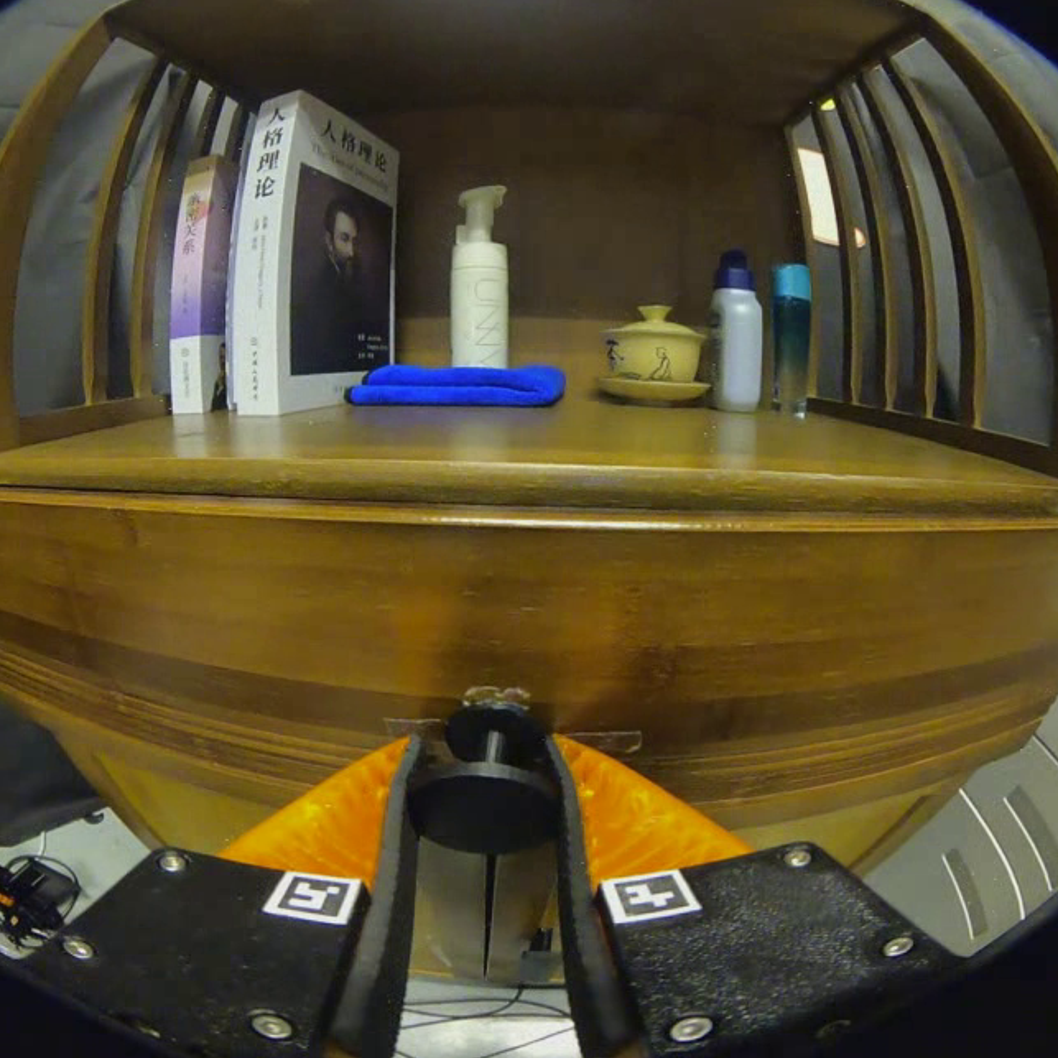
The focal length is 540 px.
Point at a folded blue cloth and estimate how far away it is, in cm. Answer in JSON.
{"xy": [459, 385], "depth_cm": 35.1}
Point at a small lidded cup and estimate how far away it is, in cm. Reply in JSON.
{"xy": [654, 346], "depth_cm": 34.8}
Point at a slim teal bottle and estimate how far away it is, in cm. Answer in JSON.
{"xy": [792, 333], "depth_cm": 36.1}
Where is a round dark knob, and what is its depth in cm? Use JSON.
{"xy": [484, 797], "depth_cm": 10.6}
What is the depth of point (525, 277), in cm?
46.1
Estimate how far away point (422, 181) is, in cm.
43.2
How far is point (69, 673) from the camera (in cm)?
17.3
